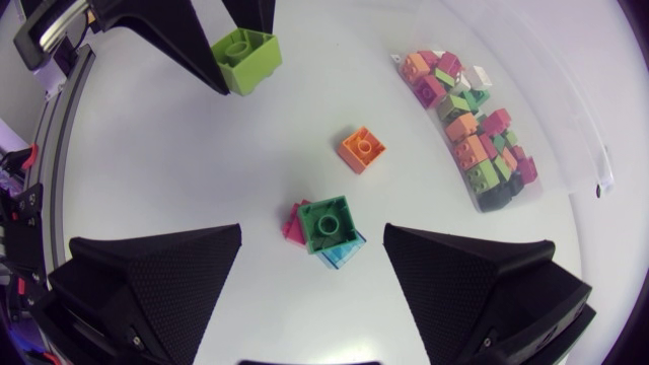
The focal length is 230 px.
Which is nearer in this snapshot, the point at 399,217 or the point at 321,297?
the point at 321,297

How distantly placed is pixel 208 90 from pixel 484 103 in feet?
0.965

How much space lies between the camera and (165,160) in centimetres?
19.6

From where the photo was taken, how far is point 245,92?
0.110m

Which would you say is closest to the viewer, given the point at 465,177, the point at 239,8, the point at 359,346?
the point at 239,8

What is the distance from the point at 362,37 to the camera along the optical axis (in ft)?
1.019

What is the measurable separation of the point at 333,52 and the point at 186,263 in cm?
30.2

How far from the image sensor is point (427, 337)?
0.199 ft

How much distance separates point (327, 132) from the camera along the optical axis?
232mm

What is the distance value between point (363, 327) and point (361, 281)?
0.148 feet

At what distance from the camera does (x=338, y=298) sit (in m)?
0.174

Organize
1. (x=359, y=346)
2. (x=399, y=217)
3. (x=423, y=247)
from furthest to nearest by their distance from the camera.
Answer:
1. (x=399, y=217)
2. (x=359, y=346)
3. (x=423, y=247)

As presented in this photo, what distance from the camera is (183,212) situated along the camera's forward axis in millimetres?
181

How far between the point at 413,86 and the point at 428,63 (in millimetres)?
46

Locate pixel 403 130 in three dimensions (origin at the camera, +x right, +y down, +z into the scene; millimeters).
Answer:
(101, -47, 249)

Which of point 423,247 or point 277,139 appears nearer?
point 423,247

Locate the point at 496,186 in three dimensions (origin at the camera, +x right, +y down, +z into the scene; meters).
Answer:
(0.190, 0.016, 0.188)

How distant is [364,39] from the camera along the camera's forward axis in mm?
309

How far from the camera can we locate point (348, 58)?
11.16 inches

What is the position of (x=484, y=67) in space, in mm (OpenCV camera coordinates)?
(157, -96, 156)

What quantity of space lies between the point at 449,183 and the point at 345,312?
0.586 feet

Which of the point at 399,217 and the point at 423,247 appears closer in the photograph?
the point at 423,247

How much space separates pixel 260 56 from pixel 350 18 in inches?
12.49
